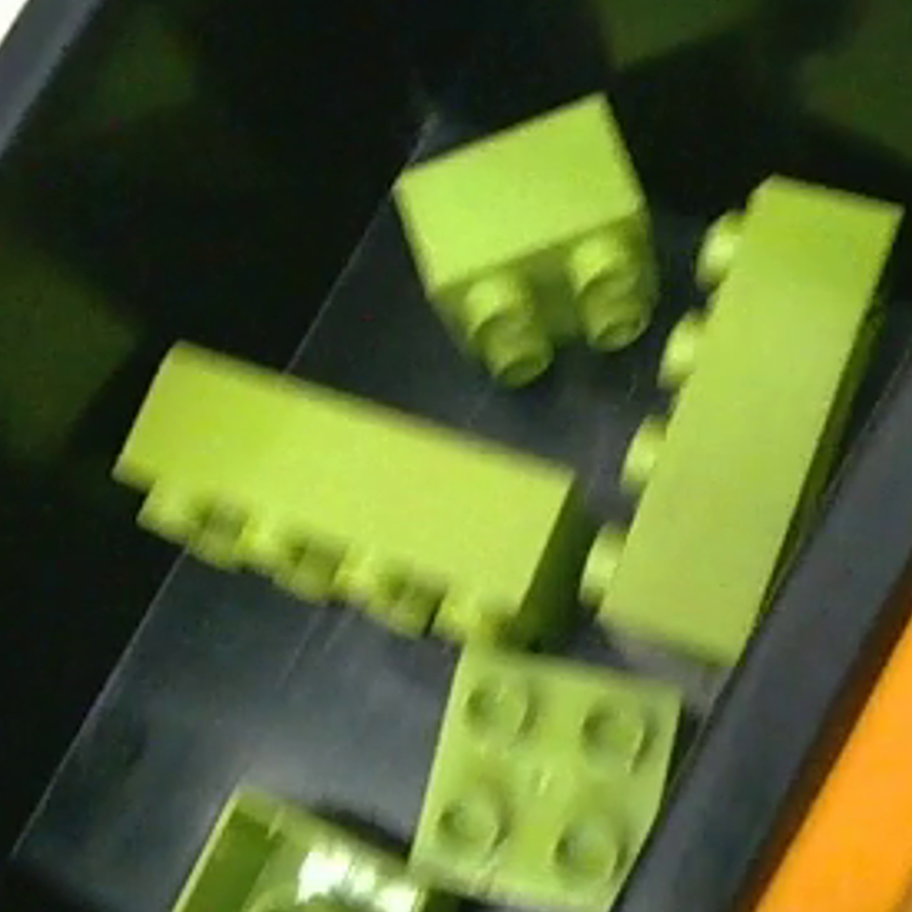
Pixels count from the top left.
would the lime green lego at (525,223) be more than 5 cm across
nope
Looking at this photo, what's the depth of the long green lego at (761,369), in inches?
6.7 in
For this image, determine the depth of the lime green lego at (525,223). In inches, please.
7.2 in
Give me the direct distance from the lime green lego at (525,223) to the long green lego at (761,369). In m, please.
0.040 m
